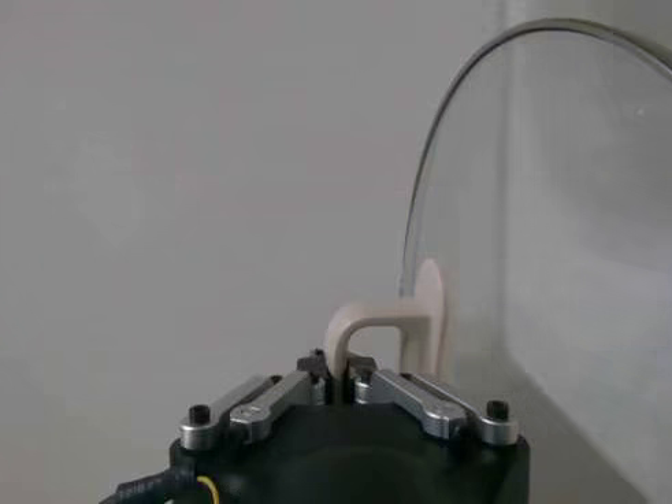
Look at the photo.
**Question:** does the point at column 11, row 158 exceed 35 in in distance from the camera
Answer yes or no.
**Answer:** no

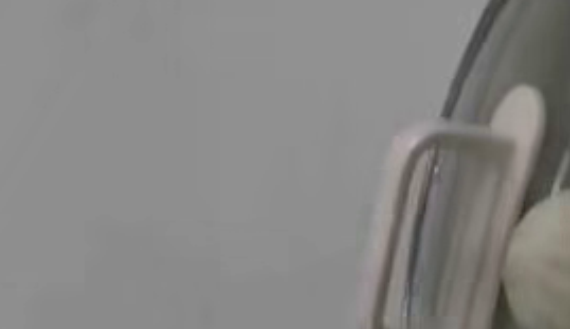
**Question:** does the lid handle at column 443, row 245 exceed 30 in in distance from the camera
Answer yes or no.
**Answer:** no

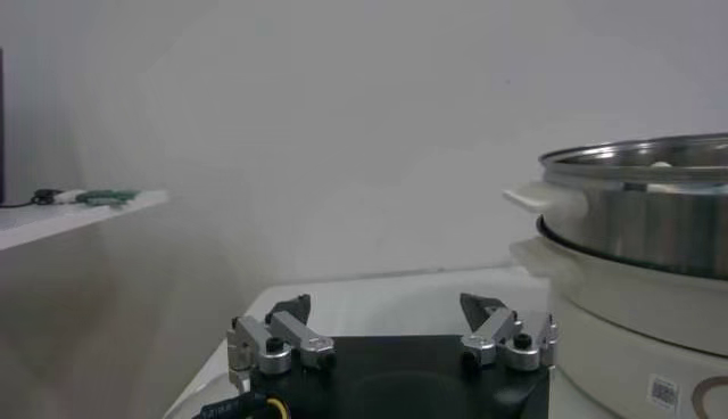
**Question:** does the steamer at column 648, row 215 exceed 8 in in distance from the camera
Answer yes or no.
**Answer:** yes

